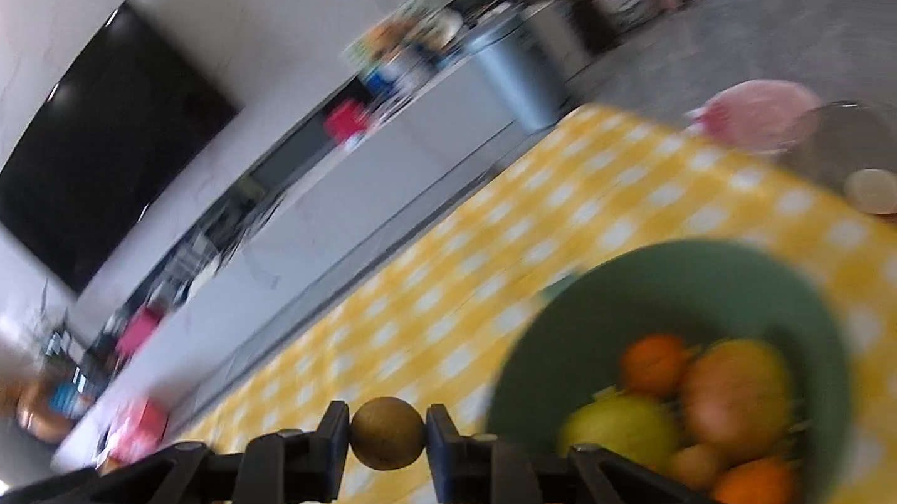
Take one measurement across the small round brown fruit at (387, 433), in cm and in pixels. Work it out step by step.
Physical size ≈ 2.1 cm
Opposite edges: (387, 397), (387, 471)
Size in pixels = 471 - 397 = 74 px
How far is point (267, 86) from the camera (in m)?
1.70
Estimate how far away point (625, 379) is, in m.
0.26
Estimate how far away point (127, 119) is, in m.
1.56
